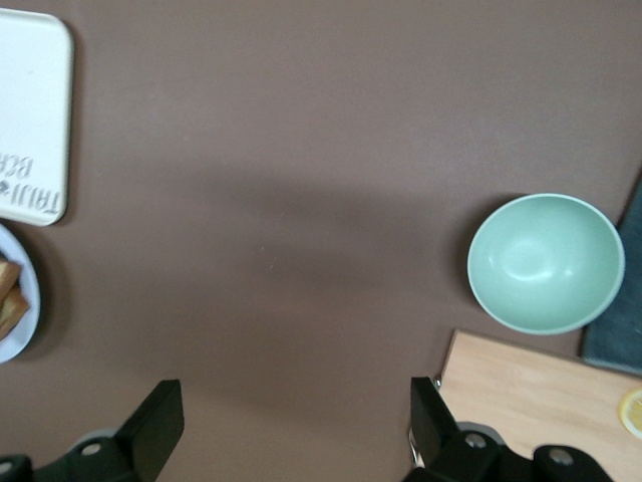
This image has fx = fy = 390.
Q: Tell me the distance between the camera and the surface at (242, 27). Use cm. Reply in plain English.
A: The depth at the surface at (242, 27) is 43.5 cm.
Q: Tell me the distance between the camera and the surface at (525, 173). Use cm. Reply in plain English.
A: The depth at the surface at (525, 173) is 39.7 cm.
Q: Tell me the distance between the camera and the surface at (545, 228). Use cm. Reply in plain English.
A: The depth at the surface at (545, 228) is 38.7 cm.
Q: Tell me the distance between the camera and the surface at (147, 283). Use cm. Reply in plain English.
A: The depth at the surface at (147, 283) is 51.1 cm.
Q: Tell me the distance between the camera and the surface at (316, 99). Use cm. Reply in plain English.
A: The depth at the surface at (316, 99) is 43.0 cm.
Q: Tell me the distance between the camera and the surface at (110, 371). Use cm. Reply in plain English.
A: The depth at the surface at (110, 371) is 54.5 cm.
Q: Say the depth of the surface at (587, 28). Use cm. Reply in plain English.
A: From the look of it, the surface at (587, 28) is 36.7 cm from the camera.
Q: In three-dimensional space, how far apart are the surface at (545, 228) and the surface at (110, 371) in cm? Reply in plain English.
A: The surface at (545, 228) and the surface at (110, 371) are 58.1 cm apart.
